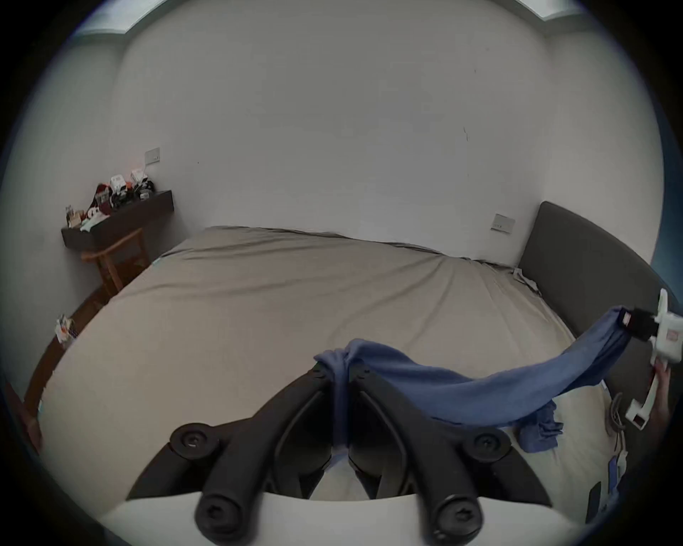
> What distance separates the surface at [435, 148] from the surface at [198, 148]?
1232 millimetres
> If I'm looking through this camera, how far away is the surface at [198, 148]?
787 millimetres
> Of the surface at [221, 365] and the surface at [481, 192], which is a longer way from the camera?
the surface at [481, 192]
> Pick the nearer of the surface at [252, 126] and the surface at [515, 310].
the surface at [515, 310]
